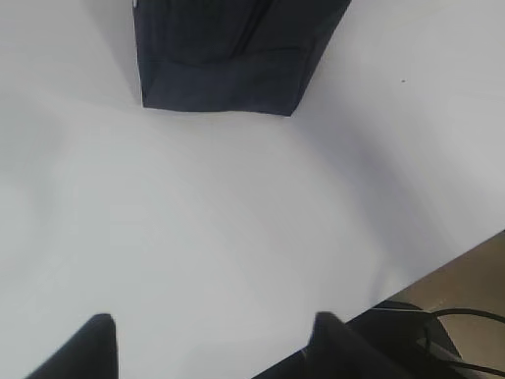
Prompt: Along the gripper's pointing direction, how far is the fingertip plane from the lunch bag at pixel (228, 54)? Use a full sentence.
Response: Depth-wise, along the approach, the lunch bag at pixel (228, 54) lies in front of the fingers by 215 mm.

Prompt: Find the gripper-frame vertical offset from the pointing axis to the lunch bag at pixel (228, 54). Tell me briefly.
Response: The gripper should go 61 mm up.

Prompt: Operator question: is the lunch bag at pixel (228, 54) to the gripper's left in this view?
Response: Nope.

